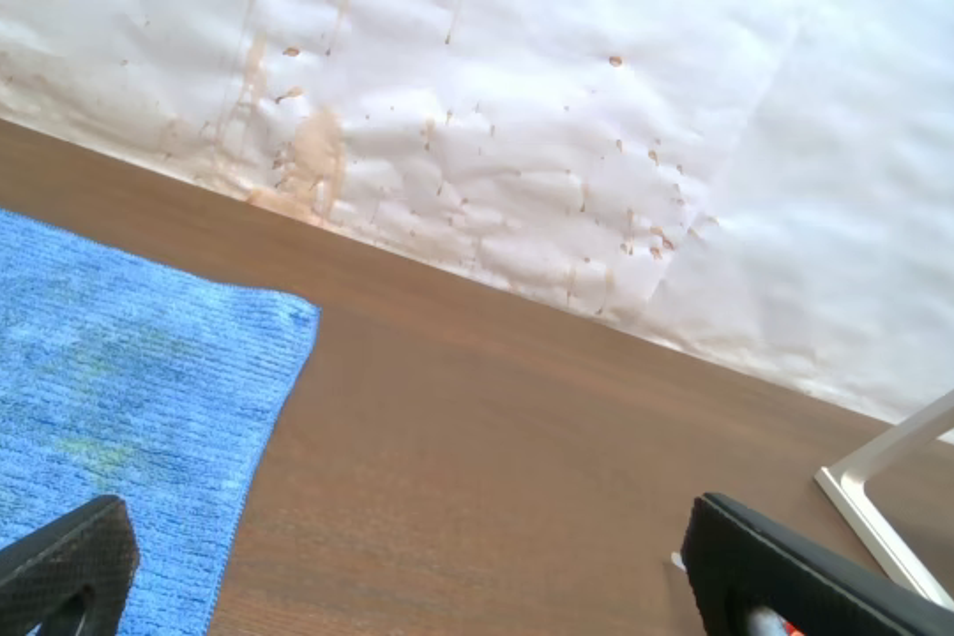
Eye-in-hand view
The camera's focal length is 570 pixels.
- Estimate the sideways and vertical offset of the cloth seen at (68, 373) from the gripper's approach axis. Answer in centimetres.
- Go 19.9 cm to the left and 9.7 cm down.
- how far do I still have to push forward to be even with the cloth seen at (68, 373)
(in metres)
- 0.192 m or so.
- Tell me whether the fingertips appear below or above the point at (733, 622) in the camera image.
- In the camera image, the fingertips are above the point at (733, 622).
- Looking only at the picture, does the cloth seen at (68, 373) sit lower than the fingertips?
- No.
